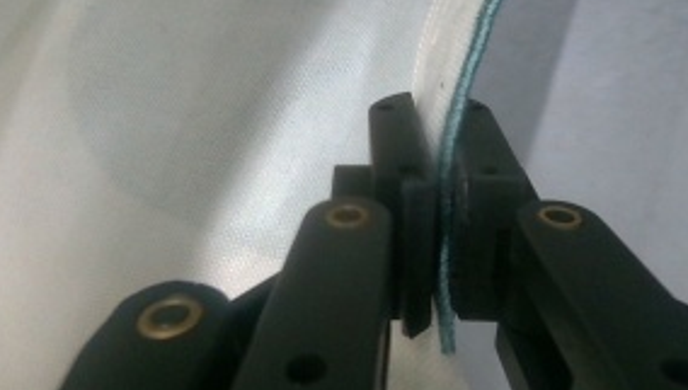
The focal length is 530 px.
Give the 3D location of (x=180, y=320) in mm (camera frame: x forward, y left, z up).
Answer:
(63, 19, -15)

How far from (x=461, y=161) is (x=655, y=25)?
8.3 centimetres

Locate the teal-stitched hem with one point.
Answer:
(471, 59)

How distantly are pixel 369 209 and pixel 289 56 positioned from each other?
6.9 centimetres

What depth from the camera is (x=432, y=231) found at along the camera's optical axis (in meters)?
0.09

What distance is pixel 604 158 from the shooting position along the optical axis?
0.408ft

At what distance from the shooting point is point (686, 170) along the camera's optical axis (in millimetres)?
121

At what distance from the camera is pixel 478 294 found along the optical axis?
88mm

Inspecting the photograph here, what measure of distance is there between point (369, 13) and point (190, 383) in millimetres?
106

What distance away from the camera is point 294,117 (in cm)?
13.2

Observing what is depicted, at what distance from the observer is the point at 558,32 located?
131 millimetres

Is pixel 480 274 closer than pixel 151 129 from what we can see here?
Yes

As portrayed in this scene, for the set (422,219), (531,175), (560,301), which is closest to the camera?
(560,301)

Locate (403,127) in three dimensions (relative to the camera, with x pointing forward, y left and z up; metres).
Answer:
(0.103, -0.012, 0.013)

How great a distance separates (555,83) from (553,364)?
0.08 metres

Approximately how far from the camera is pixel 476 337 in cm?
10.6

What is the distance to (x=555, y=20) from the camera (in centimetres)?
13.1

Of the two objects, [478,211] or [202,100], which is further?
[202,100]
